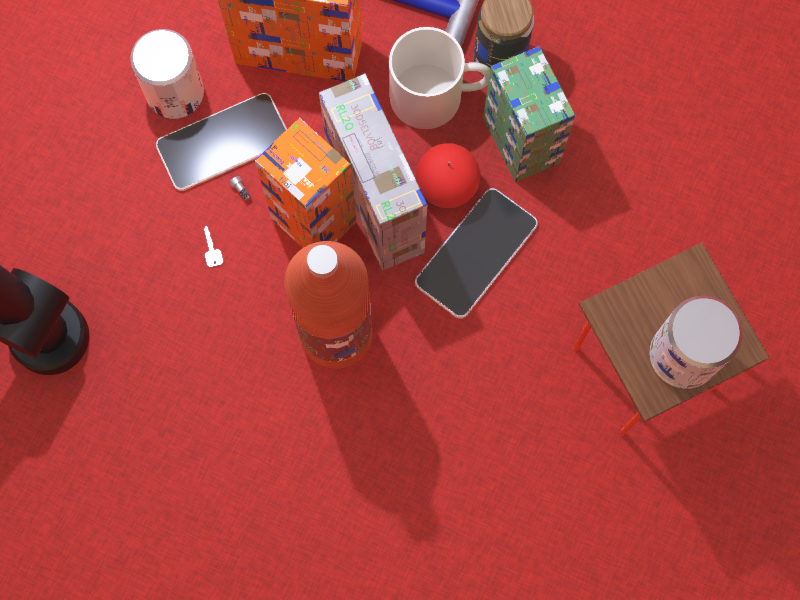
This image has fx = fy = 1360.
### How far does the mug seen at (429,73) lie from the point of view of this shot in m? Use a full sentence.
From where the picture was taken, the mug seen at (429,73) is about 1.74 m away.

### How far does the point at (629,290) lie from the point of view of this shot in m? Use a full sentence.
From where the picture was taken, the point at (629,290) is about 1.47 m away.

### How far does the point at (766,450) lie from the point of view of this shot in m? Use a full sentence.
From where the picture was taken, the point at (766,450) is about 1.62 m away.

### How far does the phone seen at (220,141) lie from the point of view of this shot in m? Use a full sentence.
From where the picture was taken, the phone seen at (220,141) is about 1.71 m away.

